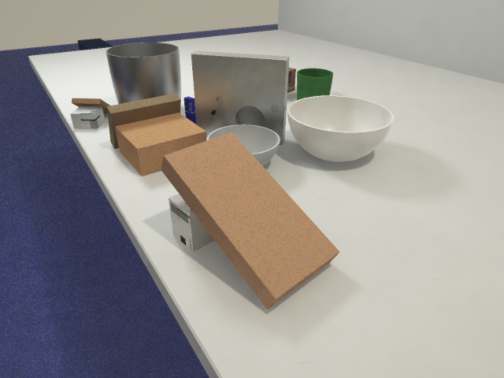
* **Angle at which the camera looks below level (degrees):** 32
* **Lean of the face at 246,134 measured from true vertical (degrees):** 22
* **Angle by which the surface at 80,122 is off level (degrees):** 90
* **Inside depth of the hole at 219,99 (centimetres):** 0.5
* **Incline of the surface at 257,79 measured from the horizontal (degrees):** 90
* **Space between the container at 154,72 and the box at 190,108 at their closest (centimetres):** 5.2
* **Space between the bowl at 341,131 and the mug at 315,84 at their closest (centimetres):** 13.0
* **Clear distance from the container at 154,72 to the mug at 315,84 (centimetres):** 24.3
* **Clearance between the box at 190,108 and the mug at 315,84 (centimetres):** 24.4
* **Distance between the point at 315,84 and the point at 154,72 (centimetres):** 32.2
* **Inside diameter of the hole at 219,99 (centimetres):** 1.1
